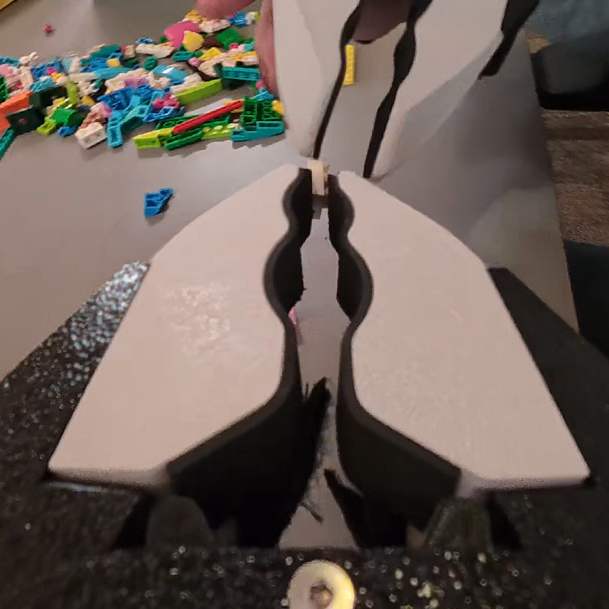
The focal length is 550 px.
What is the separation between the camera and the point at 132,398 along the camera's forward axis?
75 millimetres

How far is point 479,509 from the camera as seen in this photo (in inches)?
2.51

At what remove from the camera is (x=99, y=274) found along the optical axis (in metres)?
0.276

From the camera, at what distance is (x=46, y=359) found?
8.0 centimetres

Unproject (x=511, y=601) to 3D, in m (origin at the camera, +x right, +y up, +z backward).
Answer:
(0.019, -0.026, -0.054)

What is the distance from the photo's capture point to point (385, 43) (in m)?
0.370

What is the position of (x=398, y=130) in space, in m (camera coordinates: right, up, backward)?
(0.026, 0.048, -0.142)

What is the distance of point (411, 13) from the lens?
0.152m

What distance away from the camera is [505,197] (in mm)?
261

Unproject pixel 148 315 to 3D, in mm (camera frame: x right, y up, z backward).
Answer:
(-24, -1, -87)

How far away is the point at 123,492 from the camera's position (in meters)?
0.067

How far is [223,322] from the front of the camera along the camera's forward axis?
8.5cm
